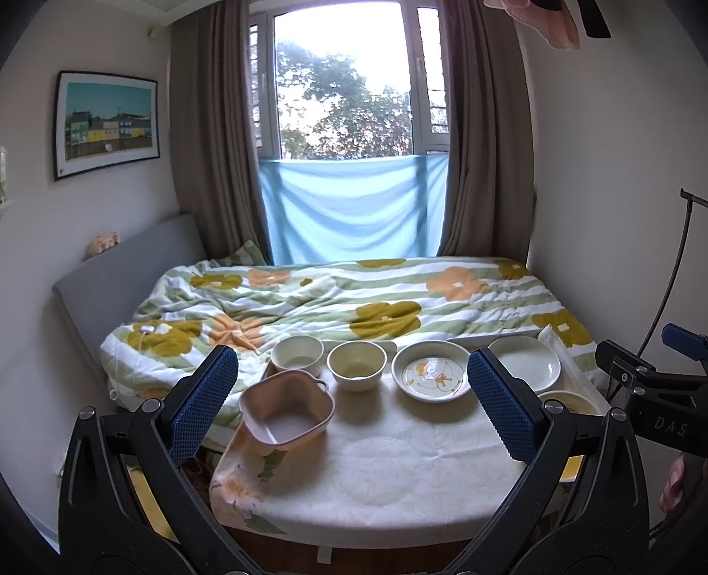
Input: Locate the flowered quilt with one point.
Output: (354, 301)
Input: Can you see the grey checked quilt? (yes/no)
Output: no
Input: Any white bowl in view? (yes/no)
Output: yes
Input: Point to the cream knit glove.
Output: no cream knit glove in this image
Input: Where in the image do you see the white-clothed table, and how far from the camera (in inches)?
Output: (376, 469), 13 inches
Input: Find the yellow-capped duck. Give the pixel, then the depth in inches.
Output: yellow-capped duck not visible
Input: At what distance from the camera does point (359, 212) appear? I need it in inches. No need to be exact.
Output: about 67 inches
